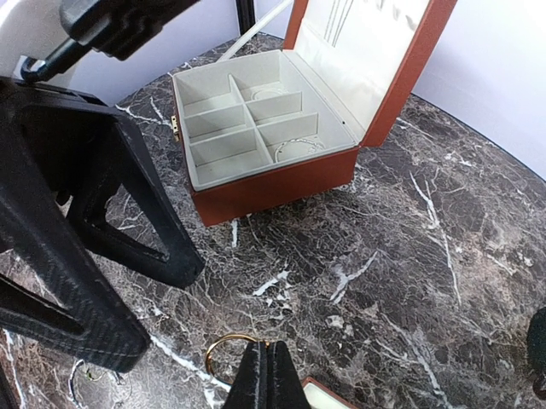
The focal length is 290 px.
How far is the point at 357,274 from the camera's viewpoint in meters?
0.27

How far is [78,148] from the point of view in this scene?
106mm

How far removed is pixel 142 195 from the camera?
0.11 m

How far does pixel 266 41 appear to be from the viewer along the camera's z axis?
55.0 centimetres

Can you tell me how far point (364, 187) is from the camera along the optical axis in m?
0.33

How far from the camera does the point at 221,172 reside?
341mm

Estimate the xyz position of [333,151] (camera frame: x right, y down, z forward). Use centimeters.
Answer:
(6.7, -5.3, 27.9)

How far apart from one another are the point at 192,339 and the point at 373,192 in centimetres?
24.7

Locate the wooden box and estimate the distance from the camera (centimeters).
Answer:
(273, 188), 29.1 centimeters

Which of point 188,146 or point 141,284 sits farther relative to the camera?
point 188,146

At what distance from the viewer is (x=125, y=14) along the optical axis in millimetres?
70

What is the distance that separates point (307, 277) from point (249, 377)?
0.677 ft

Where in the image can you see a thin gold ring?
[223, 340]

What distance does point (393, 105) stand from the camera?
242 mm

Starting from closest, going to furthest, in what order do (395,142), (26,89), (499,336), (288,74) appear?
(26,89), (499,336), (395,142), (288,74)

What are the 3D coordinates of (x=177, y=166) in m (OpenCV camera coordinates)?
(-0.112, -0.049, 0.361)

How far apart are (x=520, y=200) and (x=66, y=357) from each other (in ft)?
1.93

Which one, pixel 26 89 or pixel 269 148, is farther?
pixel 269 148

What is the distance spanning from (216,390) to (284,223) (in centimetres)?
17.8
